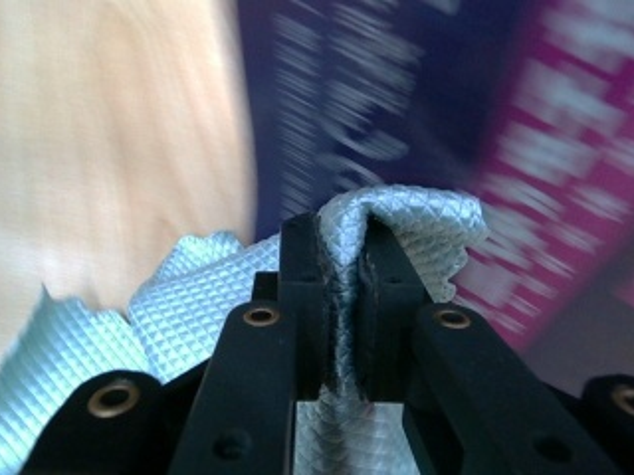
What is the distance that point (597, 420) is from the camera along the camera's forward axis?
58 millimetres

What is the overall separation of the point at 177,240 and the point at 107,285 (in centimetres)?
2.9

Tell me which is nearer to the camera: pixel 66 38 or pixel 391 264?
pixel 391 264

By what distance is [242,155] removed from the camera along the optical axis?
184 mm

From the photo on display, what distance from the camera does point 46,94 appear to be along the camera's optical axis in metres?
0.178

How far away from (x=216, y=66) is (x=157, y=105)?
37 mm

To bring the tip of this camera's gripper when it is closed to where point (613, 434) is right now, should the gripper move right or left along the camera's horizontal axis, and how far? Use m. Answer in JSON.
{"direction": "right", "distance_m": 0.033}

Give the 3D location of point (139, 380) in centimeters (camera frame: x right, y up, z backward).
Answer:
(-2.5, -2.0, -6.0)

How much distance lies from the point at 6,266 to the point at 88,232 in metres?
0.028

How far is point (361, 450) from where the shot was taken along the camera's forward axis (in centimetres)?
8.9

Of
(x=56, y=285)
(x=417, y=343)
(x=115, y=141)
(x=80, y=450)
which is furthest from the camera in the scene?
(x=115, y=141)

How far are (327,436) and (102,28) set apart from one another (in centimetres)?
21.0

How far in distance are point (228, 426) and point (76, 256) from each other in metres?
0.128

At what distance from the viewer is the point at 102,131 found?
17.5 centimetres

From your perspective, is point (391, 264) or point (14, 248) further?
point (14, 248)

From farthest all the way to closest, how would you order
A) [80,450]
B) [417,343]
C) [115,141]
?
[115,141] > [417,343] > [80,450]

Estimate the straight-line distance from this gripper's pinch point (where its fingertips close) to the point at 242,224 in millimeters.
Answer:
66

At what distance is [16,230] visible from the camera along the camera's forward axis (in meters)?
0.149

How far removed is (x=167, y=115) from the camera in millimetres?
185

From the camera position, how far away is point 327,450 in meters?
0.088

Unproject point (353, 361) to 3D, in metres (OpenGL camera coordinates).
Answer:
(0.007, -0.025, -0.086)

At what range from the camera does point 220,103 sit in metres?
0.194

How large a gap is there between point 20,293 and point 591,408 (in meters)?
0.159

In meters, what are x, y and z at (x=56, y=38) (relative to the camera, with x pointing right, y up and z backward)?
(-0.121, 0.092, -0.192)

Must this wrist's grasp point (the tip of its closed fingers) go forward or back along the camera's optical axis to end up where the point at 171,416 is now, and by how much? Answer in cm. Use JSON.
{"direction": "back", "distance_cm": 5.3}

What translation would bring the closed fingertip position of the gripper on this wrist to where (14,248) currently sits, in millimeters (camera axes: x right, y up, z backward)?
(-110, 3, -34)

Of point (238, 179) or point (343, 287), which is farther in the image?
point (238, 179)
